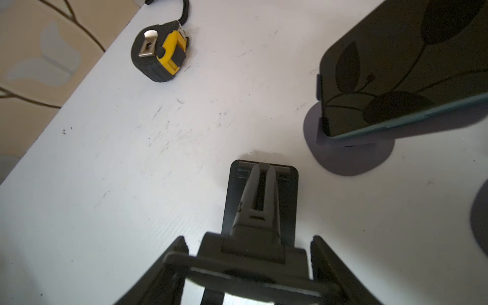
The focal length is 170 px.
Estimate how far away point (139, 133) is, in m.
0.225
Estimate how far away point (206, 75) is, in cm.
22.6
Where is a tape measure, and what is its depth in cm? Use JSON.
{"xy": [158, 52], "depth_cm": 20.4}
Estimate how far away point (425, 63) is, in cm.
8.0
